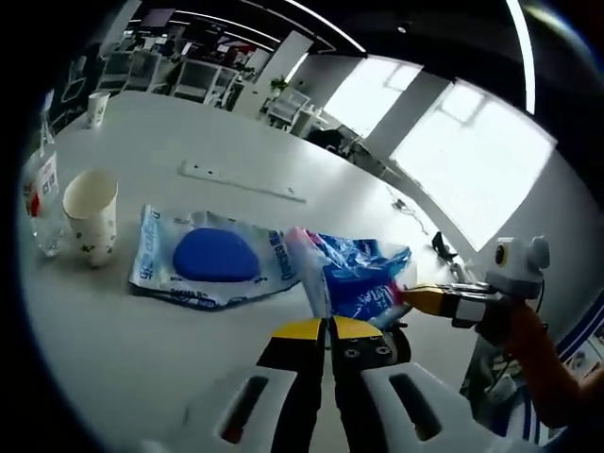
Report the depth value at the spot at (358, 99). Tell me briefly.
Roughly 10 ft from the viewpoint.

How far is the spot at (477, 185) from where the picture was taken? Tell me briefly.
Close to 6 ft.

Which would the camera see as farther away: the spot at (436, 147) or the spot at (373, 130)? Tell me briefly.
The spot at (373, 130) is deeper.

distance from the spot at (477, 185) to the spot at (243, 136)? Tell me briefly.
They're about 7 ft apart.

Tell me how far into the scene the spot at (391, 141) sits, measured from the camera. Tell me briefly.
8 ft, roughly.

Give me the range from the camera to the spot at (329, 66). Tell me briefly.
It's 12 ft away.

